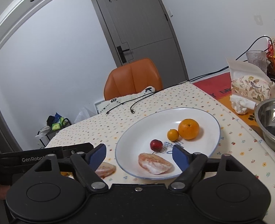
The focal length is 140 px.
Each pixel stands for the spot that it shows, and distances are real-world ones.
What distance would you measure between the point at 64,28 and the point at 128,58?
3.504 feet

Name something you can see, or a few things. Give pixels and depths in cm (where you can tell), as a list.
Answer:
- clear glass (256, 59)
- steel bowl (269, 120)
- tissue pack (251, 90): 25.5 cm

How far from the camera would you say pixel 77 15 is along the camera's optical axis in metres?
1.396

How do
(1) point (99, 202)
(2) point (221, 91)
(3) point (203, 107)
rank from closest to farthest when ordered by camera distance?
(1) point (99, 202), (3) point (203, 107), (2) point (221, 91)

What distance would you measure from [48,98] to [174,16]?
83.98 inches

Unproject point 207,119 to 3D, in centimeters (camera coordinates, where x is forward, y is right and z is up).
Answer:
(25.1, 14.3, -1.4)

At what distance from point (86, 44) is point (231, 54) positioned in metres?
1.670

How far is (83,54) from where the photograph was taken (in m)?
1.622

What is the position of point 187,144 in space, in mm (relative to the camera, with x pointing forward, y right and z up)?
(250, 98, -63)

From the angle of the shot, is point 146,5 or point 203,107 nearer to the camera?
point 203,107

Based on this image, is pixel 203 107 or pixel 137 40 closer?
pixel 203 107

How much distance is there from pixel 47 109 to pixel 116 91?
5.026ft

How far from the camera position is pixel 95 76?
1.751 meters

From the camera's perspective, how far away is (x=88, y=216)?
0.037 meters

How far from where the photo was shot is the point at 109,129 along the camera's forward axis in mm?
454

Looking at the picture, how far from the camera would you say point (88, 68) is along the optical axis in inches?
67.04

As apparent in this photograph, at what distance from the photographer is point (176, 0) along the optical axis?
1.056 m

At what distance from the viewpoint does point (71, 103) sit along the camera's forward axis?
1857mm
